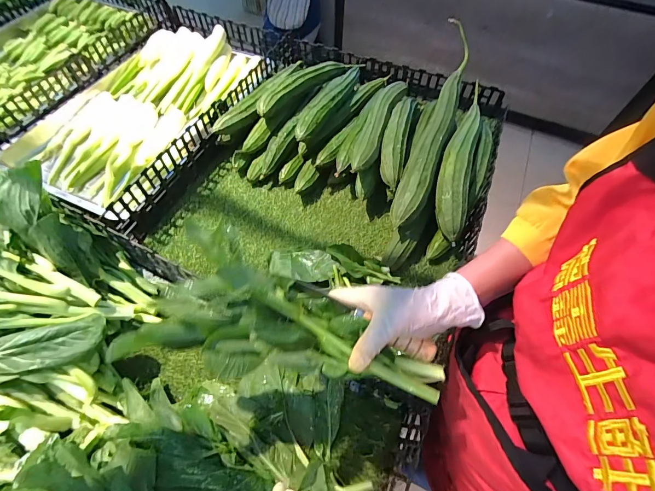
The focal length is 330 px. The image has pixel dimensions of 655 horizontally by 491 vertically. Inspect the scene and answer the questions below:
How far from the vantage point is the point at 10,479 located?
0.39 meters

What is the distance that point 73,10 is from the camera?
1152 mm

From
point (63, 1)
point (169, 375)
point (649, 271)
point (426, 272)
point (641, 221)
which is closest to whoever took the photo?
point (649, 271)

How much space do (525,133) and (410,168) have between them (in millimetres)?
1976

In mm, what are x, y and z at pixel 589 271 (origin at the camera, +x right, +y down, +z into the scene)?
(196, 19, 248)

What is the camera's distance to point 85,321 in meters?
0.44

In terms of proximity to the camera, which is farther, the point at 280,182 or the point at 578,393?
the point at 280,182

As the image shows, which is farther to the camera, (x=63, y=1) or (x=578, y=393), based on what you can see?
(x=63, y=1)

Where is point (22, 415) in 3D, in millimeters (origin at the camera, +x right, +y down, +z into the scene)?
(-369, 206, 400)

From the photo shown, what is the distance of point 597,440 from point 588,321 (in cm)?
7.8

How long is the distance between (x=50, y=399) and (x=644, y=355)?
2.055 feet

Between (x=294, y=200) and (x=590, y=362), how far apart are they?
1.926ft

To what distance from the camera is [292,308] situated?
34.1 centimetres

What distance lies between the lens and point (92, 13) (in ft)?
3.68

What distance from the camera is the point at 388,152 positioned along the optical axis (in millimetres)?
639

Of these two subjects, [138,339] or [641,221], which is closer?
[641,221]

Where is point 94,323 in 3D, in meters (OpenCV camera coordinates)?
(-0.309, 0.104, 0.438)

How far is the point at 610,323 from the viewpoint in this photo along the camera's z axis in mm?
216

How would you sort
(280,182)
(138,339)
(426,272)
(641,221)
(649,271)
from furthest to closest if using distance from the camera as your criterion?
(280,182)
(426,272)
(138,339)
(641,221)
(649,271)

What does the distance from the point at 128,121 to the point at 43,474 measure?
779 millimetres

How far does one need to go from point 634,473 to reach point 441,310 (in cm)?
17.0

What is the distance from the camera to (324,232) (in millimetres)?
680

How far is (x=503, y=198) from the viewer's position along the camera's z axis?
2.21 metres
